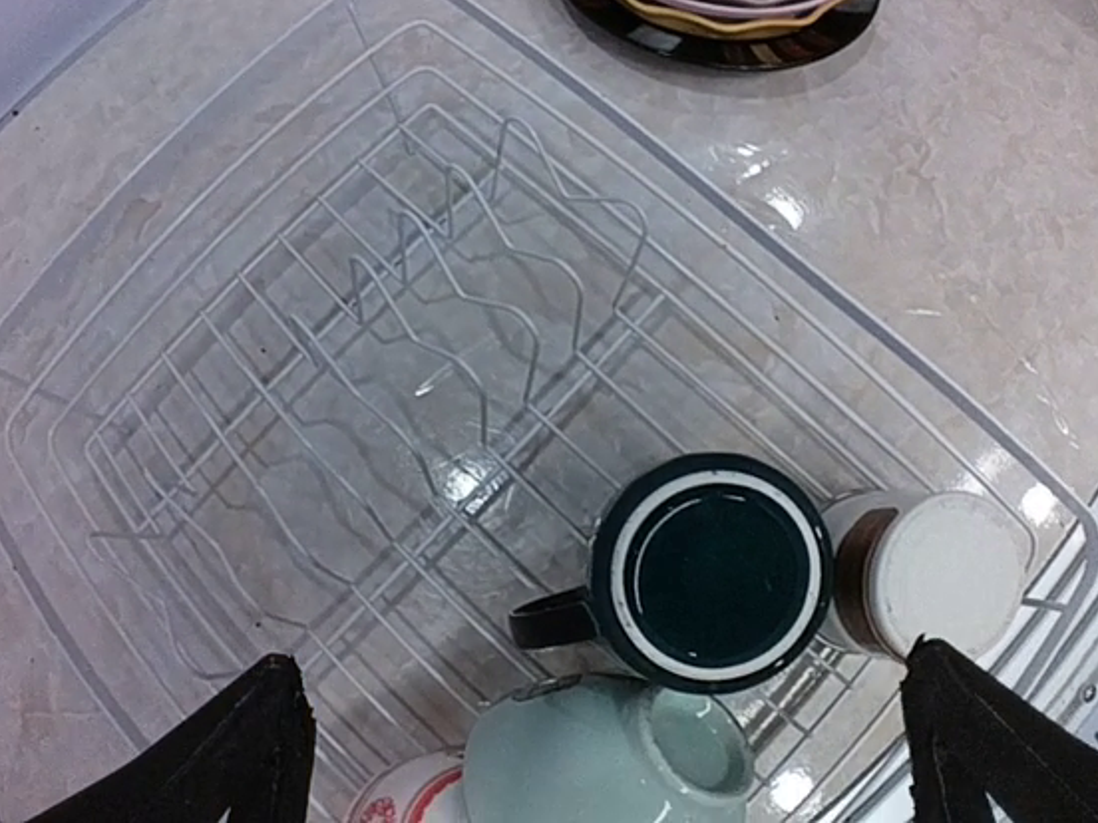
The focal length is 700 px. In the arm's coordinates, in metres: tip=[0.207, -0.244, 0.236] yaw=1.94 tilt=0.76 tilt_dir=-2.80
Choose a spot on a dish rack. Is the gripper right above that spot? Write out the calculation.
Dish rack: at (325, 396)
Going straight down, the gripper lands at: (593, 622)
Error right in the image ≈ -0.135 m
Error up in the image ≈ 0.100 m
Image right, in the arm's axes = (cos(yaw), sin(yaw)) = (cos(1.94), sin(1.94)) = (-0.361, 0.933)
Image up, in the arm's axes = (-sin(yaw), cos(yaw)) = (-0.933, -0.361)
Move = error right × image right + error up × image up = -0.135 × (-0.361, 0.933) + 0.100 × (-0.933, -0.361) = (-0.045, -0.162) m
Target = tip + move = (0.207, -0.244) + (-0.045, -0.162) = (0.162, -0.406) m
Length of the move = √((-0.045)² + (-0.162)²) = 0.168 m
Lined up (within 0.02 m)? 0.168 ≥ 0.02, so no
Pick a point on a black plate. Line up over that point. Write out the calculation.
Black plate: at (842, 26)
Going straight down, the gripper lands at: (593, 622)
Error right in the image ≈ 0.159 m
Error up in the image ≈ 0.322 m
Image right, in the arm's axes = (cos(yaw), sin(yaw)) = (cos(1.94), sin(1.94)) = (-0.361, 0.933)
Image up, in the arm's axes = (-sin(yaw), cos(yaw)) = (-0.933, -0.361)
Move = error right × image right + error up × image up = 0.159 × (-0.361, 0.933) + 0.322 × (-0.933, -0.361) = (-0.358, 0.032) m
Target = tip + move = (0.207, -0.244) + (-0.358, 0.032) = (-0.151, -0.212) m
Length of the move = √((-0.358)² + 0.032²) = 0.359 m
Lined up before moving (within 0.02 m)? 0.359 ≥ 0.02, so no
